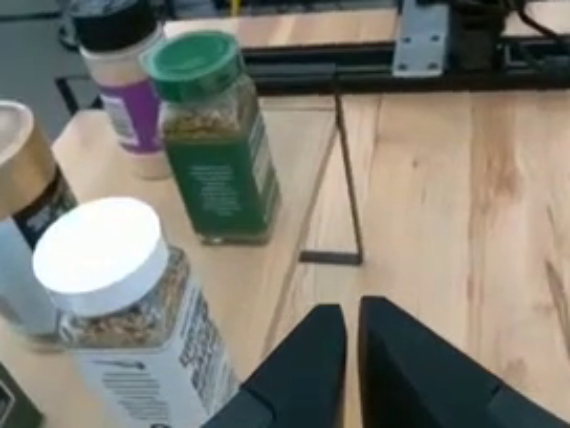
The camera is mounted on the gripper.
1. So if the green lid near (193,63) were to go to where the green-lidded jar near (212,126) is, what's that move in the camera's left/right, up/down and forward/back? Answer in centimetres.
0.8 centimetres right, 2.7 centimetres down and 0.9 centimetres forward
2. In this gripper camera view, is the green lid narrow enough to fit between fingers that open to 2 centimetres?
no
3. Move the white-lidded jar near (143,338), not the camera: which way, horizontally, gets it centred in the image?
right
